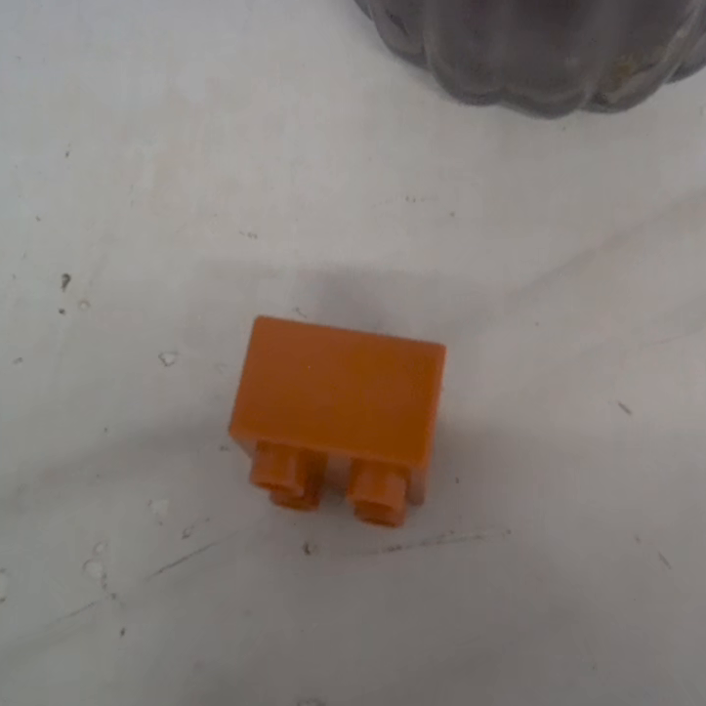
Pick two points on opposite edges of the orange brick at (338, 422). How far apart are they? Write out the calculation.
Real span ≈ 3.2 cm
Endpoints: (234, 405), (434, 438)
Apparent span = sqrt((434 - 234)^2 + (438 - 405)^2) = 203 px
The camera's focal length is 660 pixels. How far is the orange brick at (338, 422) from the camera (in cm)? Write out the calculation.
Distance from the camera = focal length * real span / apparent span = 660 * 3.2 / 203 = 10.4 cm
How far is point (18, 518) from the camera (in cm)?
13.3
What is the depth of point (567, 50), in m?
0.131
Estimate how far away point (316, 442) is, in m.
0.103
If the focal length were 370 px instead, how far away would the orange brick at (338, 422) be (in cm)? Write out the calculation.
Distance from the camera = focal length * real span / apparent span = 370 * 3.2 / 203 = 5.8 cm
